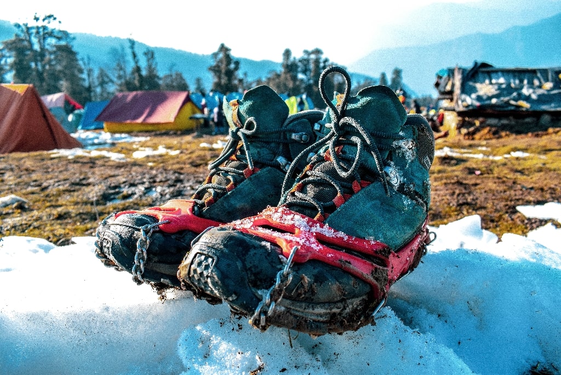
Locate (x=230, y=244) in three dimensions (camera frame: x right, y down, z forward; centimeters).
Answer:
(-12, 13, 84)

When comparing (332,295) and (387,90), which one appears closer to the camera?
(332,295)

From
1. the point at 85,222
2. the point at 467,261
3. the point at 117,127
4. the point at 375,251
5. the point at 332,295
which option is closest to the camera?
the point at 332,295

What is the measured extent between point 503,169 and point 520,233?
2071mm

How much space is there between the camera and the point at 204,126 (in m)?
16.0

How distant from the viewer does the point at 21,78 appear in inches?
1253

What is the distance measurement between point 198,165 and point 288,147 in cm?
398

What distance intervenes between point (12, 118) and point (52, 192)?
596cm

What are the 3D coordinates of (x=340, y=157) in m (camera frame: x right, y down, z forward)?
(0.21, -0.10, 1.22)

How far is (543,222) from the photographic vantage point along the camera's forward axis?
7.39 feet

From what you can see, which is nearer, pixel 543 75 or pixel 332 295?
pixel 332 295

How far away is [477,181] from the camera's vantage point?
3438mm

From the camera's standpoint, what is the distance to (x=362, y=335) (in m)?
1.04

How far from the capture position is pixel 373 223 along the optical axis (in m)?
1.09

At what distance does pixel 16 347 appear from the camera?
99 cm

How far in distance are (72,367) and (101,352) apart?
7cm

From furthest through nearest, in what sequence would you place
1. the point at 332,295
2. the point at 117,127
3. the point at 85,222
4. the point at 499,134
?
the point at 117,127 > the point at 499,134 > the point at 85,222 > the point at 332,295

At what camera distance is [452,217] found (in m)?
2.49

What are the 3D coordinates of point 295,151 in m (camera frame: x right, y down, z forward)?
(0.06, -0.15, 1.52)

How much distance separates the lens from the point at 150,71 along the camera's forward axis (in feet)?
102

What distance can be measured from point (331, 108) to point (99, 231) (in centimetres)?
91

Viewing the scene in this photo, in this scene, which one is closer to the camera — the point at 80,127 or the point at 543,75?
the point at 543,75

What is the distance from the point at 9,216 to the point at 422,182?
10.7 feet
